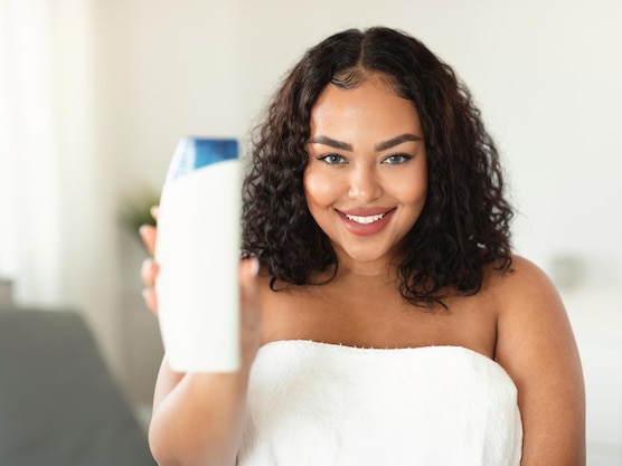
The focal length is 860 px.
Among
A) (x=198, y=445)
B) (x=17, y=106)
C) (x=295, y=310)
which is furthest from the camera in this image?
(x=17, y=106)

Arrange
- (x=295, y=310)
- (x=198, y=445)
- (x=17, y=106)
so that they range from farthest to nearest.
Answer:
(x=17, y=106)
(x=295, y=310)
(x=198, y=445)

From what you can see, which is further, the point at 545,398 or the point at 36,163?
the point at 36,163

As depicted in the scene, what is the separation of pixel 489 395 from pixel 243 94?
1551 mm

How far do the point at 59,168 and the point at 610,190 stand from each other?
124 cm

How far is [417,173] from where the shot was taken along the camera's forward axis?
2.78 feet

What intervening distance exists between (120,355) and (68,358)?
41cm

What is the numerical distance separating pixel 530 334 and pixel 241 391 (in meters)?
0.33

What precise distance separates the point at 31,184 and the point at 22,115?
6.2 inches

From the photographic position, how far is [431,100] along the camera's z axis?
0.87 m

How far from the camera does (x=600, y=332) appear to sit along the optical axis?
1.89 m

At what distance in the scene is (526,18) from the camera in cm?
189

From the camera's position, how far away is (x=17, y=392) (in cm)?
175

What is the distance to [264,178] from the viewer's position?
0.96 metres

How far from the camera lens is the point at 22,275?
6.20 ft

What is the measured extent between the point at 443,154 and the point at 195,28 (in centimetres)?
153

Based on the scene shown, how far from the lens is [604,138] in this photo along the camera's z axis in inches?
72.9

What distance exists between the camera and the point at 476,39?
6.33ft

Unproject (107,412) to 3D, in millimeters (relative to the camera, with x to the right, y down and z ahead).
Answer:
(-500, 444, 2106)

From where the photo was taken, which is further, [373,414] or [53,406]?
[53,406]

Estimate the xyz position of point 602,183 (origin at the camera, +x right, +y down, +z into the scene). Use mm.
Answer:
(632, -107, 1863)

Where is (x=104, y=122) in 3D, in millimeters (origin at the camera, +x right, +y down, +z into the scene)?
(-525, -282, 2174)

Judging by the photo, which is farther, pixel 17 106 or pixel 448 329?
pixel 17 106
